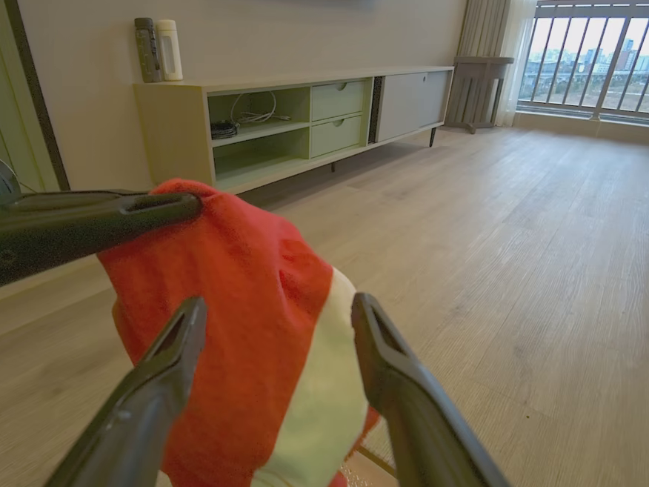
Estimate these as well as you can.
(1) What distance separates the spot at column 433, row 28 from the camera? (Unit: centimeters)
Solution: 288.0
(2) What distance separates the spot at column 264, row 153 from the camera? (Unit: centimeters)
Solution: 175.5
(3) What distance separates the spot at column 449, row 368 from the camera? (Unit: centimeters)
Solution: 83.6
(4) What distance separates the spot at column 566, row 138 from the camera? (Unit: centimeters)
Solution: 314.3
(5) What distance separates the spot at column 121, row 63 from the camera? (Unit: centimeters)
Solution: 121.0
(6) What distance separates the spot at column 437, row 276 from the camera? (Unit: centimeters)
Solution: 117.5
